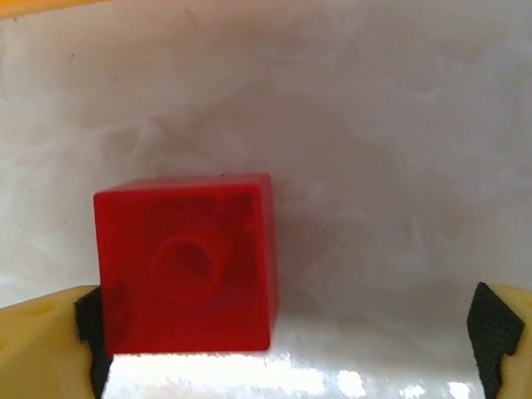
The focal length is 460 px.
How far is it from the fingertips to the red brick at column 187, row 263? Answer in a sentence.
The gap from the gripper tips to the red brick at column 187, row 263 is around 2.4 cm.
